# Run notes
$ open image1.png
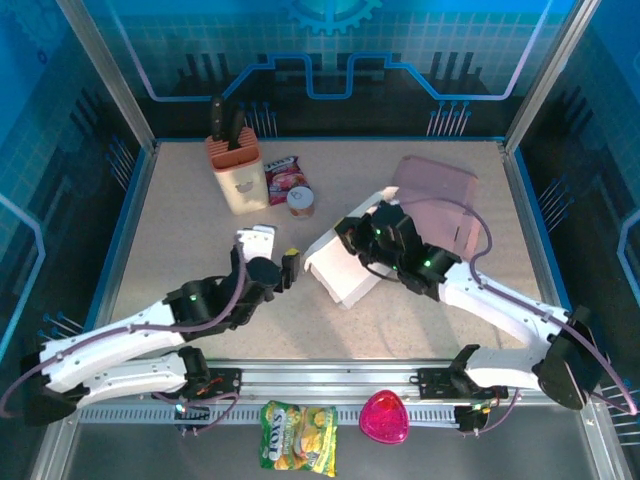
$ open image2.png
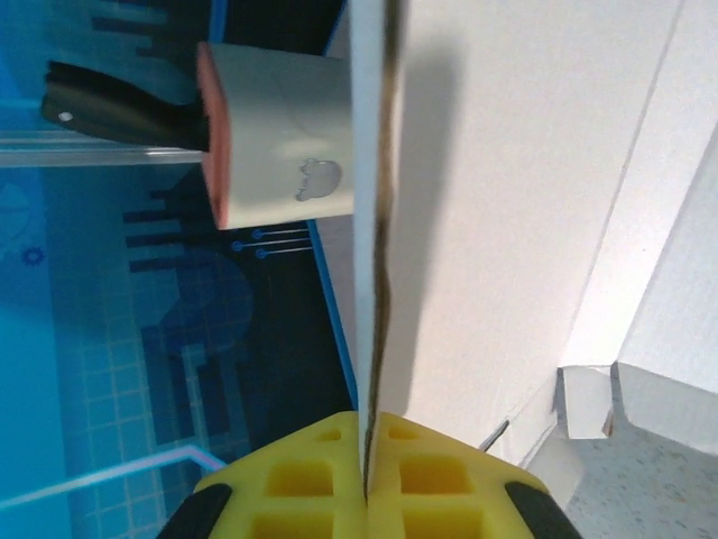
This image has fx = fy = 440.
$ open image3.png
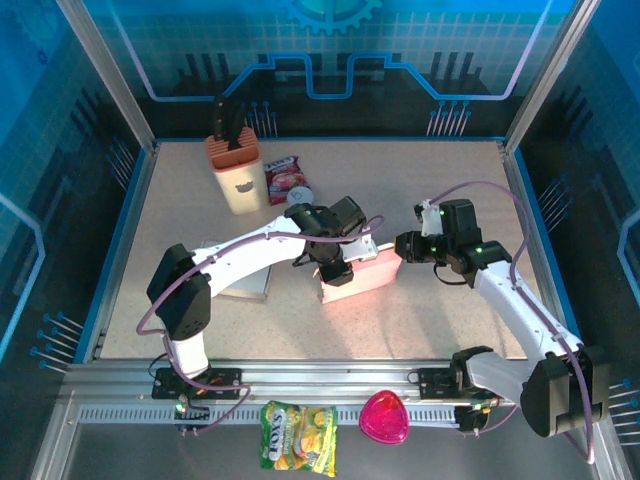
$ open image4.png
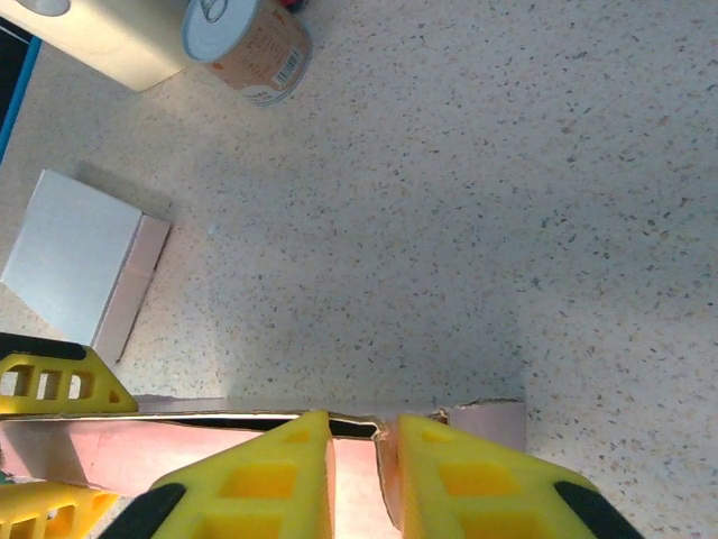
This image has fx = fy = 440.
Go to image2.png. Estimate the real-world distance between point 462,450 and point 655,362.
155 mm

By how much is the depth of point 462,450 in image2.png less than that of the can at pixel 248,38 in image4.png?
224 mm

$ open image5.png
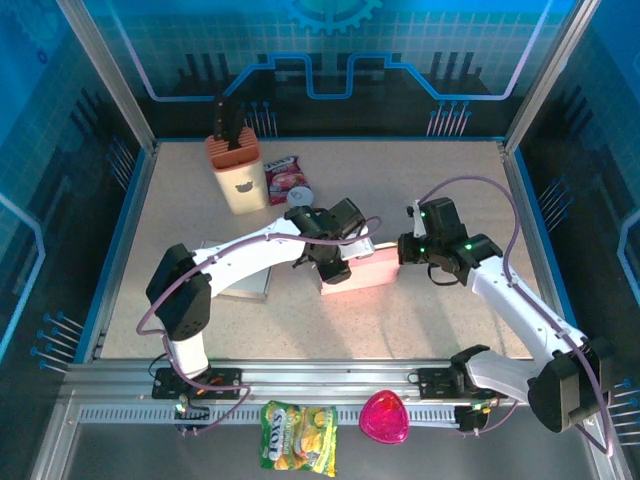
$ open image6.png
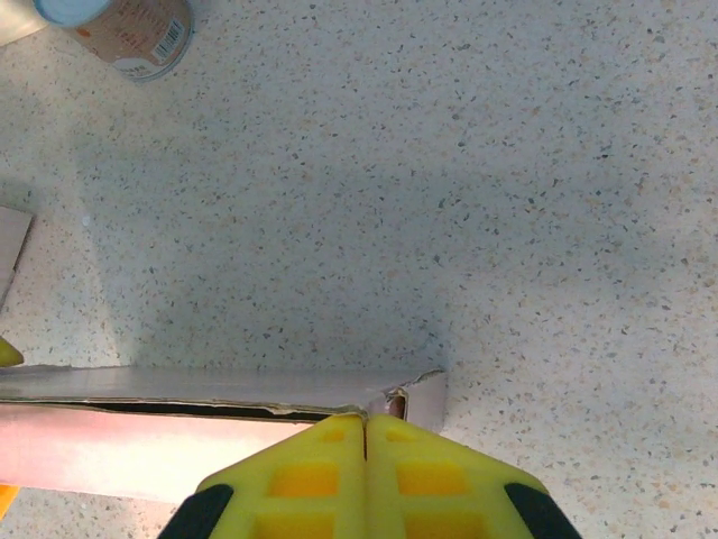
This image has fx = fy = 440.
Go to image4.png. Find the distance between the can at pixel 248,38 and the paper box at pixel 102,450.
265 mm

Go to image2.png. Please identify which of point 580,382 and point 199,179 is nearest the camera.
Point 580,382

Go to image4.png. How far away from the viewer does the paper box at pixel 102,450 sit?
151 mm

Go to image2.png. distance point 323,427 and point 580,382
162 mm

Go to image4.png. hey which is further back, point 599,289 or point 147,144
Point 147,144

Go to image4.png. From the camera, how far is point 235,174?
358 mm

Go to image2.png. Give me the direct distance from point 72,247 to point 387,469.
745 mm

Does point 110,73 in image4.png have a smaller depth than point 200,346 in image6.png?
No

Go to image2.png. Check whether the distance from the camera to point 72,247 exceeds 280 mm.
Yes

